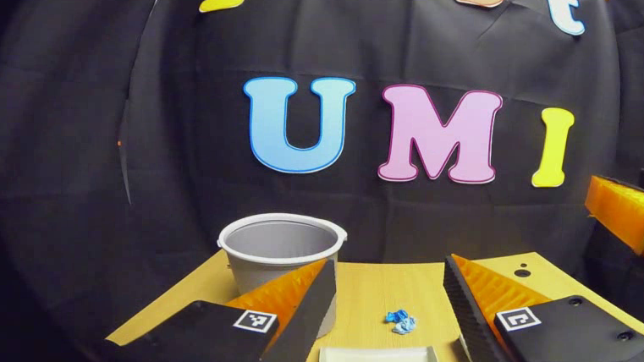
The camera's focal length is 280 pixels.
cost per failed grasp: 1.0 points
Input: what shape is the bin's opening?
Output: Round
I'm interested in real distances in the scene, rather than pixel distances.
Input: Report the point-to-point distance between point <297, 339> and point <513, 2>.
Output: 40.8 in.
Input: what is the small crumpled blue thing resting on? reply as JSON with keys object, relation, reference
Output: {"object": "small crumpled blue thing", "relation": "on", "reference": "wooden table"}
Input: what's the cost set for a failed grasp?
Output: 1.0 points
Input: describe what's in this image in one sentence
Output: A two-fingered gripper with orange pads and square markers reaches over a wooden table holding a light grey bin, a small crumpled blue item and part of a white tray, with colourful letters on a black cloth behind.
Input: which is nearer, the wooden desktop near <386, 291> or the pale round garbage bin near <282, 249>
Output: The pale round garbage bin.
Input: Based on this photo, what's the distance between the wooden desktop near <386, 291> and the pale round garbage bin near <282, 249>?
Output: 11.9 in.
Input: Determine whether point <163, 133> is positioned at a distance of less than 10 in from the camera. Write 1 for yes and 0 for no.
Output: 0
